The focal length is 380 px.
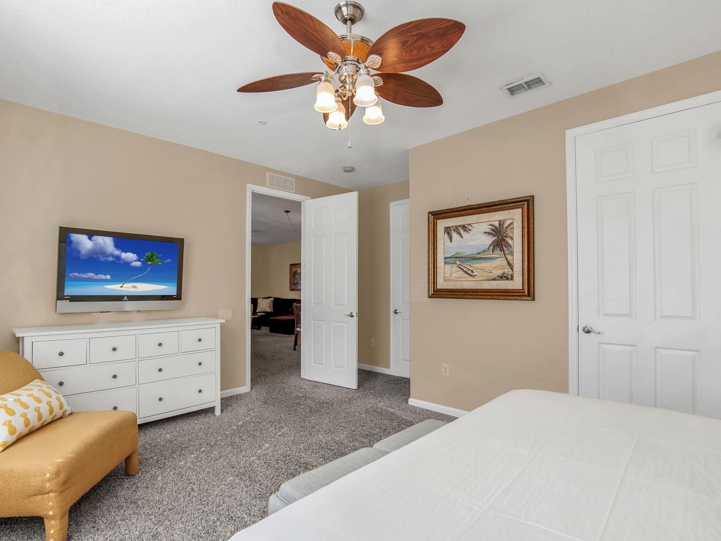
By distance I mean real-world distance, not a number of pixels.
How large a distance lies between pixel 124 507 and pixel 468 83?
329 cm

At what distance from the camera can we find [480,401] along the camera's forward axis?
3.21 meters

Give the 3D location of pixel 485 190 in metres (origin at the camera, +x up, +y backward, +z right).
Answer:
(0.68, -3.25, 1.07)

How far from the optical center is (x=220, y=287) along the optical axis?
3.98m

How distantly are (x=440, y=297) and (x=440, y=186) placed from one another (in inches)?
41.3

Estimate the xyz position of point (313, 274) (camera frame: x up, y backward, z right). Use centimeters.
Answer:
(-5, -479, -59)

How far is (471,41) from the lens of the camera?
7.15 ft

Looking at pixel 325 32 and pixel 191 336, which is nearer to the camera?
pixel 325 32

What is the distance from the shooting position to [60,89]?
267 centimetres

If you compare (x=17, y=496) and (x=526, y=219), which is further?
(x=526, y=219)

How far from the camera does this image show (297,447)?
272 cm

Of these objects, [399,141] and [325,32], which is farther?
[399,141]

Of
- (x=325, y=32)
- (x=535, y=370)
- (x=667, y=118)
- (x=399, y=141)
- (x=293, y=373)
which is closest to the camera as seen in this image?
(x=325, y=32)

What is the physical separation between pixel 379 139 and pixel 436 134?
21.1 inches

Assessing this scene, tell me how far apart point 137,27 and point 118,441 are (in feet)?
7.49

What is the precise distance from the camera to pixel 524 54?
230 centimetres

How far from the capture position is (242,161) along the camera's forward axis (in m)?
4.20

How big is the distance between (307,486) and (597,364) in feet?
7.37

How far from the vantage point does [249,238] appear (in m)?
4.23

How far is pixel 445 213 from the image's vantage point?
11.3 ft

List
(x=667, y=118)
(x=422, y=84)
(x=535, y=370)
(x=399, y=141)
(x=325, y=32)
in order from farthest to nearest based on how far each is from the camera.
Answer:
(x=399, y=141)
(x=535, y=370)
(x=667, y=118)
(x=422, y=84)
(x=325, y=32)

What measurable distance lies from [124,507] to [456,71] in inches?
126

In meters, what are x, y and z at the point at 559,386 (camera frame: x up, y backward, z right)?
(-0.85, -2.78, 1.46)
